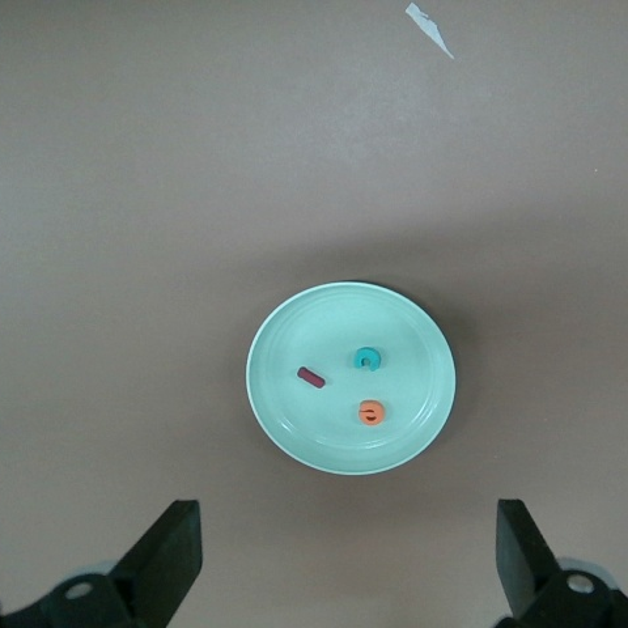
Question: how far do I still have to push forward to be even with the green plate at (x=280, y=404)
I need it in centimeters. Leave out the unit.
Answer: 33.6

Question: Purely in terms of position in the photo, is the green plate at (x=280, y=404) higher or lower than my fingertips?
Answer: higher

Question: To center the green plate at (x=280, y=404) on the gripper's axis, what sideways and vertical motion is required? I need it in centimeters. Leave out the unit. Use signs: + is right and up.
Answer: (-9.1, -5.2)

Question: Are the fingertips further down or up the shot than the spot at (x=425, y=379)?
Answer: down

